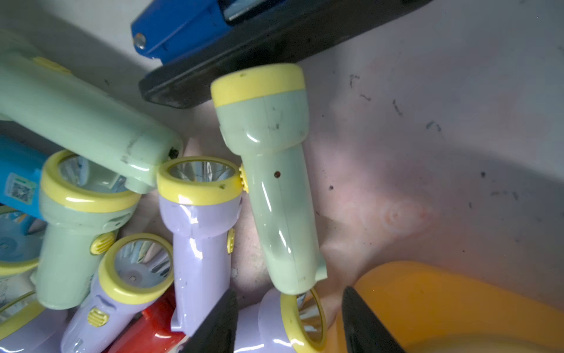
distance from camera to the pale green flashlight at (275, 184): 9.8cm
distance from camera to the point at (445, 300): 10.9cm
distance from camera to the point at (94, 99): 10.8cm
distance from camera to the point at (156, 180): 11.5cm
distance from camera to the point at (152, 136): 11.1cm
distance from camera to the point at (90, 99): 10.7cm
